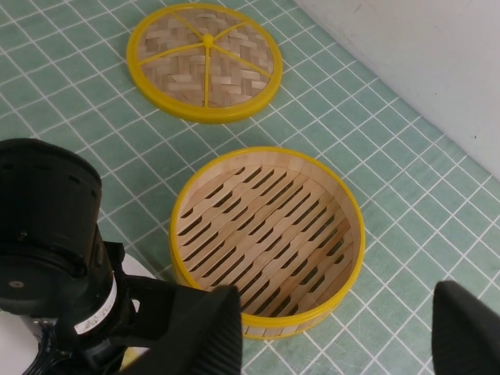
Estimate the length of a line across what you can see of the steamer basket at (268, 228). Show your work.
Physical span ~ 22.3 cm
Edges: (193, 176), (342, 297)
Apparent span = sqrt((342 - 193)**2 + (297 - 176)**2) = 192 px
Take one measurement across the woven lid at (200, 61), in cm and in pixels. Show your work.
Physical span ~ 22.5 cm
Edges: (128, 47), (280, 78)
Apparent span = sqrt((280 - 128)**2 + (78 - 47)**2) = 155 px
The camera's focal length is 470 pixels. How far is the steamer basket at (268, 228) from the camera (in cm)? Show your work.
Distance from the camera = focal length * physical span / apparent span = 470 * 22.3 / 192 = 54.6 cm
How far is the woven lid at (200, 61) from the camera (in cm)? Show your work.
Distance from the camera = focal length * physical span / apparent span = 470 * 22.5 / 155 = 68.2 cm
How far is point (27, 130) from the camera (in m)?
0.609
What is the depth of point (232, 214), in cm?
58.2
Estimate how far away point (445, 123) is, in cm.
75.2
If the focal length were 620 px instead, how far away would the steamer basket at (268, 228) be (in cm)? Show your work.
Distance from the camera = focal length * physical span / apparent span = 620 * 22.3 / 192 = 72.0 cm
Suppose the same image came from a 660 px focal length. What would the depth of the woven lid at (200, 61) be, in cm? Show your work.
Distance from the camera = focal length * physical span / apparent span = 660 * 22.5 / 155 = 95.8 cm
